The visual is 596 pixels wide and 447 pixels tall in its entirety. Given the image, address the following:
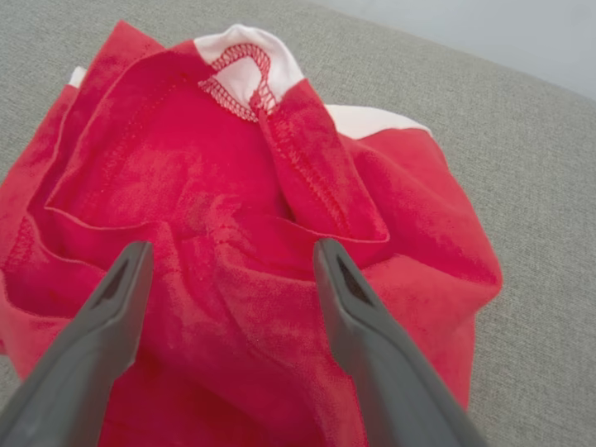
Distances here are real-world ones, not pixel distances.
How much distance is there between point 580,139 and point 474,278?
0.683 ft

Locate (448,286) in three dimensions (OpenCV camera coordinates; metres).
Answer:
(0.050, 0.021, 0.143)

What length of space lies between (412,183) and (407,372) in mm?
96

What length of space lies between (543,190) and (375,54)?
148mm

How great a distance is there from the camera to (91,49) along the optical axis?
0.816 ft

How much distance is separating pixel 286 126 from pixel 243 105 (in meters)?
0.019

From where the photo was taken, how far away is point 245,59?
0.475 feet

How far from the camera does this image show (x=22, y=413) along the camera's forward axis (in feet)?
0.187

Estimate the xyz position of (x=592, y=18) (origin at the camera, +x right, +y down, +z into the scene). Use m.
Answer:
(0.287, -0.201, 0.430)

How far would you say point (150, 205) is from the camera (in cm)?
13.8

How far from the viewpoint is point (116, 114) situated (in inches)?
5.57

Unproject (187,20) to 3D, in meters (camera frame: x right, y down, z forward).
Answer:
(-0.079, -0.146, 0.288)

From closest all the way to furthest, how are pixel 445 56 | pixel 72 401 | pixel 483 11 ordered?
pixel 72 401
pixel 445 56
pixel 483 11

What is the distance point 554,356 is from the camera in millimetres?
196

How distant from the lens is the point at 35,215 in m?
0.122

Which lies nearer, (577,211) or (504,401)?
(504,401)

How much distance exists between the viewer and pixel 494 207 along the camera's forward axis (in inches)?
9.34

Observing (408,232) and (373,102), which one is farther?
(373,102)

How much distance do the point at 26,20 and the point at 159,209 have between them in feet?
0.733

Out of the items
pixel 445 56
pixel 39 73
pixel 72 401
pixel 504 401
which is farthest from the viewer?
pixel 445 56

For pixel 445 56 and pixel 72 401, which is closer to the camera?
pixel 72 401

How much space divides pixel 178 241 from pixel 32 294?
0.048m

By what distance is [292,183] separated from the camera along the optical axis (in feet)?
0.478
